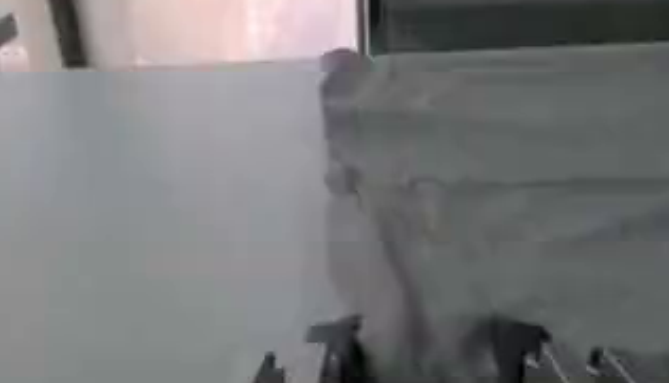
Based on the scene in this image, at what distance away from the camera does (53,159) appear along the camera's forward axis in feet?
1.226

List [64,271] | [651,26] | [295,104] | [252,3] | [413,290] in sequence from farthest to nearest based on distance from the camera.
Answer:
1. [252,3]
2. [651,26]
3. [295,104]
4. [64,271]
5. [413,290]

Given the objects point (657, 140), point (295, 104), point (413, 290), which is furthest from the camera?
point (295, 104)

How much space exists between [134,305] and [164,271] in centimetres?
2.1

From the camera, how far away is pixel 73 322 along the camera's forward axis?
0.826ft

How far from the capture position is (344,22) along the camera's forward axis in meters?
1.607

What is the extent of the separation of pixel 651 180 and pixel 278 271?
0.172 metres

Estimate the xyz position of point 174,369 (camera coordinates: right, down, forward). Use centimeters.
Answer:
(-5.0, 5.6, 22.7)

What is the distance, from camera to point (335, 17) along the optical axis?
160.8 cm

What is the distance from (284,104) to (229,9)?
50.21 inches

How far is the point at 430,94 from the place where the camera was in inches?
16.55

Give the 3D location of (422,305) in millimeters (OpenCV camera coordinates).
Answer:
(29, 37, 227)

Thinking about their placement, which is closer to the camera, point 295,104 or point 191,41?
point 295,104

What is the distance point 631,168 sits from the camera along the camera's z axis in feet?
1.053

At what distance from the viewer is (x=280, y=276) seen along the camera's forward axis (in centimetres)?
26.8

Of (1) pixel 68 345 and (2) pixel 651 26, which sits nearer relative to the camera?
(1) pixel 68 345

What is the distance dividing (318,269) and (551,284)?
0.284 feet

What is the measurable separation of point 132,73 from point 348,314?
31.7cm

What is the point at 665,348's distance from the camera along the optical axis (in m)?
0.209

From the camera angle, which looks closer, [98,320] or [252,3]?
[98,320]

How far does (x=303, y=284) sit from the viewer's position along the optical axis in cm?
26.2

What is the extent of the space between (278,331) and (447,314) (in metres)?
0.058

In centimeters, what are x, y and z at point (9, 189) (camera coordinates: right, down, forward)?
(-15.5, -0.1, 34.7)
